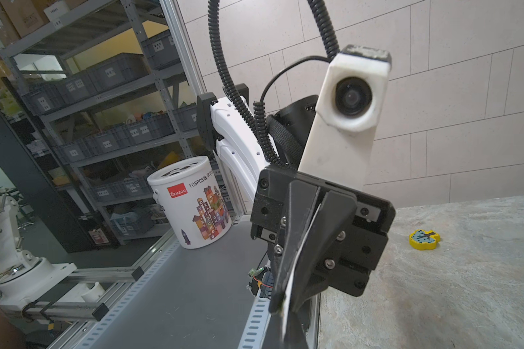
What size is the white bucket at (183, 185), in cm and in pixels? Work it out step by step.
Real span ~ 26.7 cm
Edge pixels: (175, 163), (206, 244)
Span in the image = sqrt((206 - 175)**2 + (244 - 163)**2) = 87 px
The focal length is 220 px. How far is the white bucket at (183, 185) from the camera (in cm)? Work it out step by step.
Distance = focal length * real span / span in the image = 220 * 26.7 / 87 = 67.5 cm
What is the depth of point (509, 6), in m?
0.45
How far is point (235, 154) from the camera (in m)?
0.34
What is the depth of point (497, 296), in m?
0.35
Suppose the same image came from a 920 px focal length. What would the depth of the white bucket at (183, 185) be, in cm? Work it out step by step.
Distance = focal length * real span / span in the image = 920 * 26.7 / 87 = 282.3 cm
